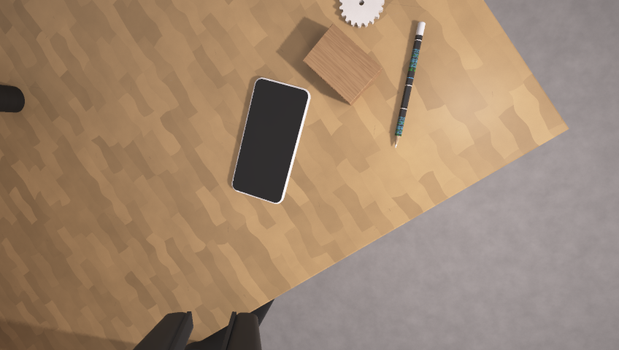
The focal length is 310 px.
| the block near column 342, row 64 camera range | 35.9 cm |
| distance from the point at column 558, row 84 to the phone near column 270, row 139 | 118.0 cm |
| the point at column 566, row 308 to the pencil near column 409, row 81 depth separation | 82.3 cm |
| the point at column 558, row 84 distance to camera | 109.5 cm |
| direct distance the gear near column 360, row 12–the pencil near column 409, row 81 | 10.0 cm |
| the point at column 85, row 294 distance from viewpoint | 52.0 cm |
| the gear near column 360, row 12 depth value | 37.1 cm |
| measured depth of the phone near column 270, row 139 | 41.3 cm |
